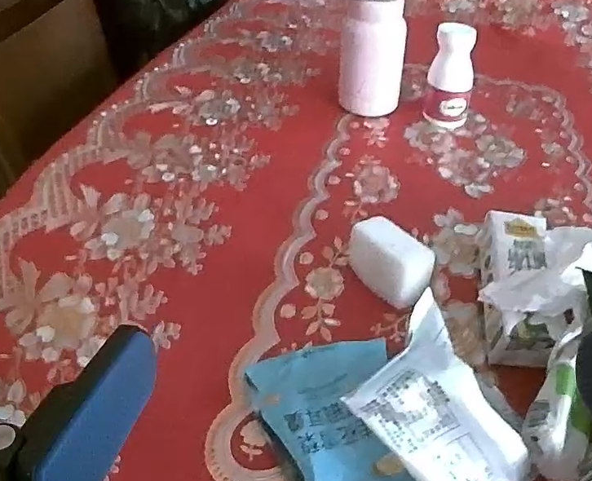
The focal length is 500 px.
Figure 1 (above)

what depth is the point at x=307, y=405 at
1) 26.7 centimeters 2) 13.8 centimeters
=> 1
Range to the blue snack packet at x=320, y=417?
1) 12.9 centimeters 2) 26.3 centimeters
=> 2
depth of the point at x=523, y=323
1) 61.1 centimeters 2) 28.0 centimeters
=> 2
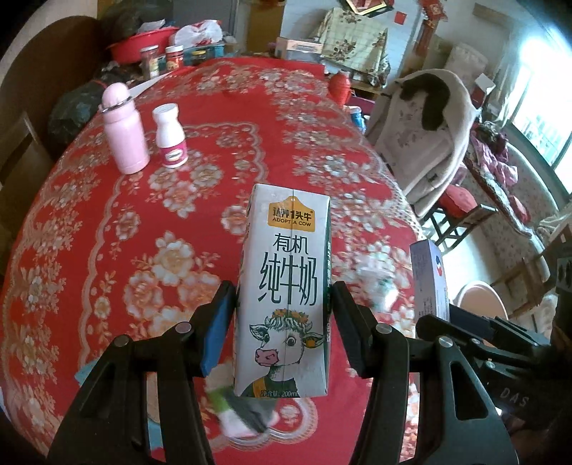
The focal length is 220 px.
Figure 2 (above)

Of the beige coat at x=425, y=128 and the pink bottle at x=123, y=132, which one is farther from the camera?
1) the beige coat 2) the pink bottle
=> 1
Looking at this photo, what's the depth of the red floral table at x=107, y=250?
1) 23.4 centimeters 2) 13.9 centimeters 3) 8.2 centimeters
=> 1
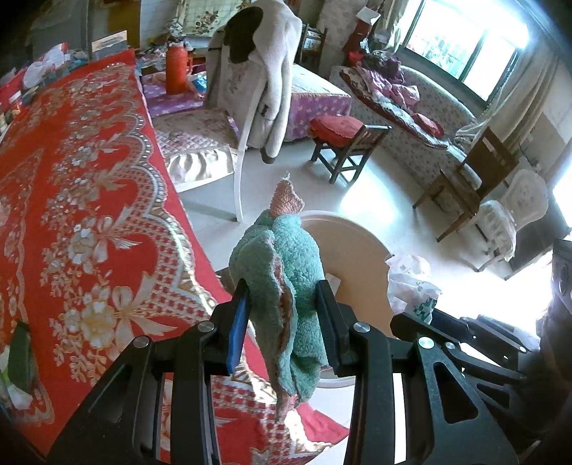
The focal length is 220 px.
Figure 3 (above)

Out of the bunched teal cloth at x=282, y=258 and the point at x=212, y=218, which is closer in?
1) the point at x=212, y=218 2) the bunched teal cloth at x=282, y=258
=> 2
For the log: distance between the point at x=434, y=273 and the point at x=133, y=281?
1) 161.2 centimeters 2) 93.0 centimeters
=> 1
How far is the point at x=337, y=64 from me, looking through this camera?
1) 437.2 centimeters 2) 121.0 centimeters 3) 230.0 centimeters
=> 3
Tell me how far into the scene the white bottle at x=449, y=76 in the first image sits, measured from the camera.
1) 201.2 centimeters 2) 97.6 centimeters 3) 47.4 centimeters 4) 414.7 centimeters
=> 3
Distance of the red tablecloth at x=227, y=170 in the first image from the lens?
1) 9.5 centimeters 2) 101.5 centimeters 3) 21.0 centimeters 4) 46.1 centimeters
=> 4
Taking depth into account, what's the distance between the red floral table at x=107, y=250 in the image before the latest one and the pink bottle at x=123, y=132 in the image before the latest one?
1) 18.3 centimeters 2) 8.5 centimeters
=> 1
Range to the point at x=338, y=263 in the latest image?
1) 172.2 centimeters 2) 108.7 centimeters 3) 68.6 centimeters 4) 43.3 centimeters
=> 4
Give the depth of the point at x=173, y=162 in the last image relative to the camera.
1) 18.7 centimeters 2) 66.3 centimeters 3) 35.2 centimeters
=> 2
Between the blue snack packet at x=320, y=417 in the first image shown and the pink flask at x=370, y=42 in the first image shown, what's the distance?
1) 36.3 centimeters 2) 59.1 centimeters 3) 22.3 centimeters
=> 1
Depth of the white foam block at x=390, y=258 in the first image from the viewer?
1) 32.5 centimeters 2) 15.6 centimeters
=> 1
